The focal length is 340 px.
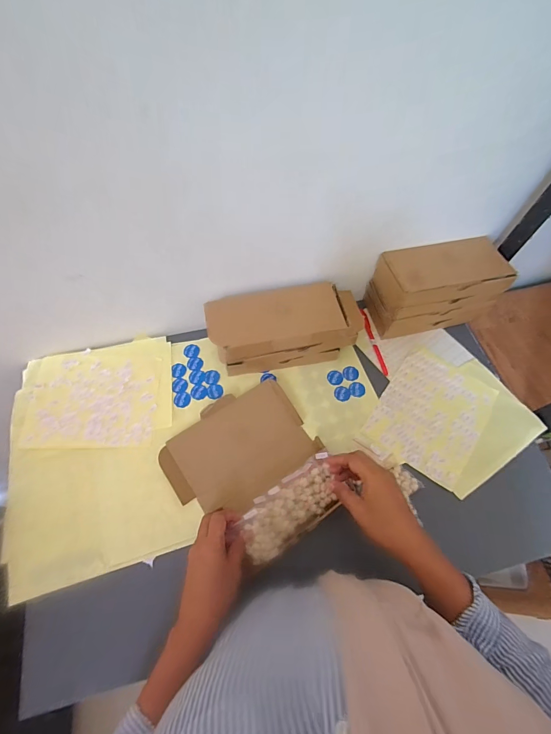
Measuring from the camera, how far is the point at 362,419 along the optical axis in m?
0.578

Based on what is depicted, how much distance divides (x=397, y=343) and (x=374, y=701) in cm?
52.3

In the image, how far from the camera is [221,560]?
1.308 ft

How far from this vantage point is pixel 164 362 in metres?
0.599

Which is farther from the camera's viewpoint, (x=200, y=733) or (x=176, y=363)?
(x=176, y=363)

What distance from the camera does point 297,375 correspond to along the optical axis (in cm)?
60.4

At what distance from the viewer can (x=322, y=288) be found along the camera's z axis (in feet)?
1.910

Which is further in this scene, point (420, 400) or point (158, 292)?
point (158, 292)

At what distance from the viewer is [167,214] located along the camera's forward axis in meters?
0.751

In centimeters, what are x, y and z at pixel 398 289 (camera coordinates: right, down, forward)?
(19.3, -12.1, 53.9)

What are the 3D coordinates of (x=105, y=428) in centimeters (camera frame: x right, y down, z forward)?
(-26.8, 9.7, 54.2)

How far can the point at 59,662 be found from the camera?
426 millimetres

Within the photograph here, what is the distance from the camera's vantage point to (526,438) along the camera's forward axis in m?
0.557

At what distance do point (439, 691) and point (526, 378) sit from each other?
23.88 inches

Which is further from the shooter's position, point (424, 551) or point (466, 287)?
point (466, 287)

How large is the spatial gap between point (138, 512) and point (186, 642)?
0.633 feet

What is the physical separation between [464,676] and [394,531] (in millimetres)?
178

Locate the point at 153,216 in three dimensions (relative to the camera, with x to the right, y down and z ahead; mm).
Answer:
(-265, -325, 745)

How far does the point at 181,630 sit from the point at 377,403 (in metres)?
0.410

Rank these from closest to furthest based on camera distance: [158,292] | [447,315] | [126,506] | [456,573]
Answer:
[456,573], [126,506], [447,315], [158,292]

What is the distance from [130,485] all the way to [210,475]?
0.383 ft

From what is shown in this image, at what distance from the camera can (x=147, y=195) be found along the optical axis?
71.4 cm

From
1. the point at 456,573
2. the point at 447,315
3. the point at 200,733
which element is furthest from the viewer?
the point at 447,315
